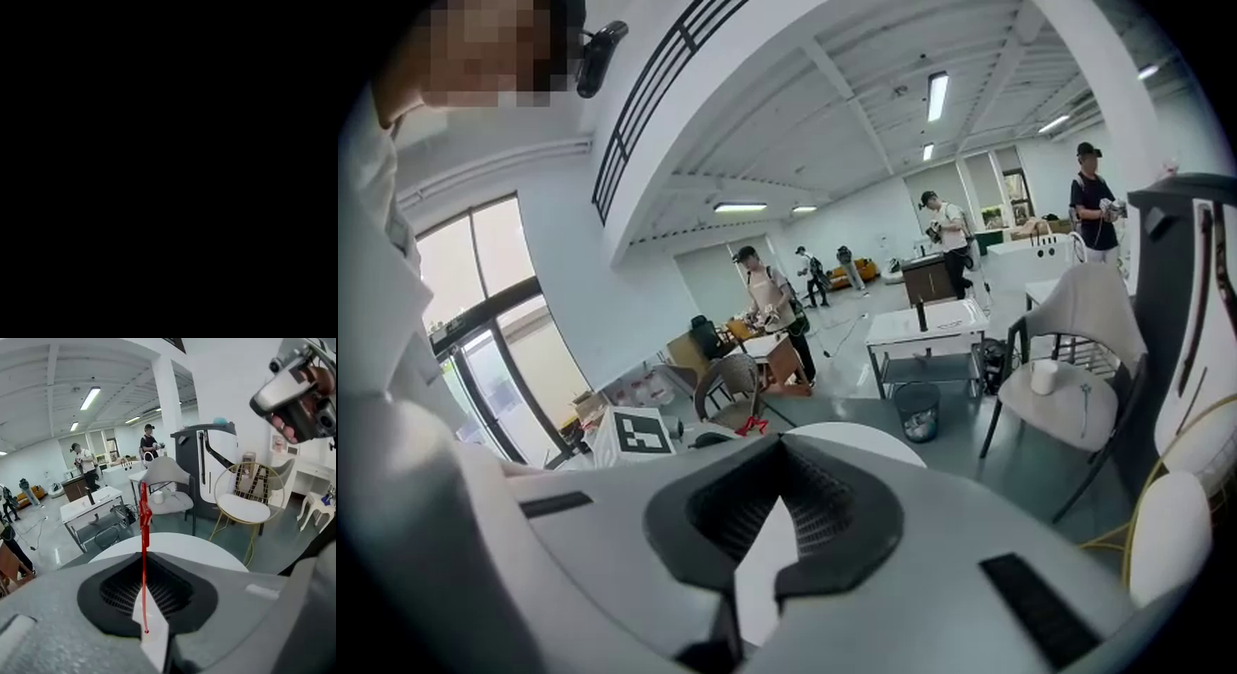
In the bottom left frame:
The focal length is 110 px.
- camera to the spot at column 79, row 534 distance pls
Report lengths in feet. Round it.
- approximately 4 feet
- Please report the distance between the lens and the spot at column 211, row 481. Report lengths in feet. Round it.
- approximately 4 feet
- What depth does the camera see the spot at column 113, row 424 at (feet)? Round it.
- approximately 14 feet
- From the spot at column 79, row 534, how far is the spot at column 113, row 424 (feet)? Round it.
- approximately 18 feet
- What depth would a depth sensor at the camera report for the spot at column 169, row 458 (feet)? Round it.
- approximately 4 feet
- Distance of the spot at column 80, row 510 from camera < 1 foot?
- no
